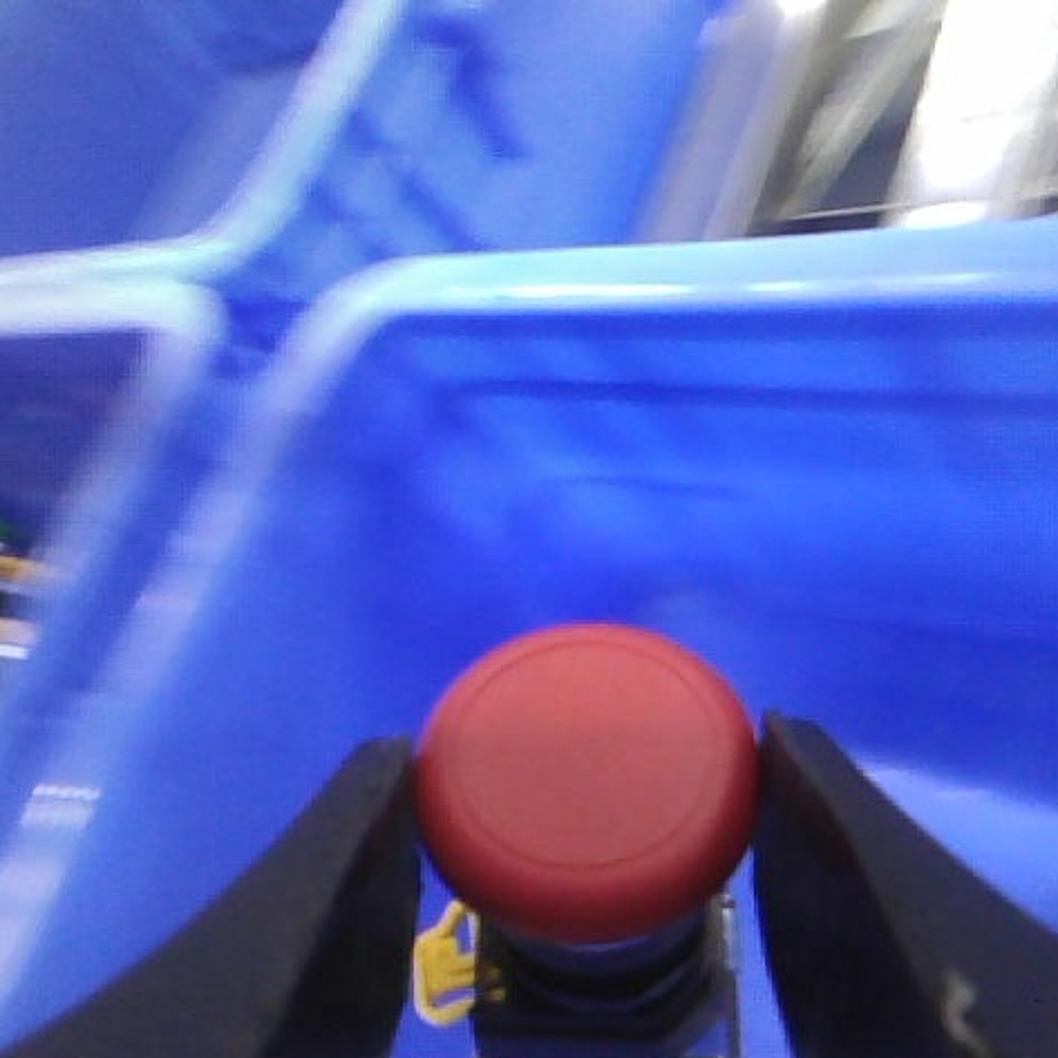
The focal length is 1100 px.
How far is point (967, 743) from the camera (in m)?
0.298
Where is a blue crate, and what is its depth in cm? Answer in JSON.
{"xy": [947, 486], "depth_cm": 23.3}
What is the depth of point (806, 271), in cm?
19.2
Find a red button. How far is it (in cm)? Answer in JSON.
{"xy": [584, 783], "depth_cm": 10.6}
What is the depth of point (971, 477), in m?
0.225
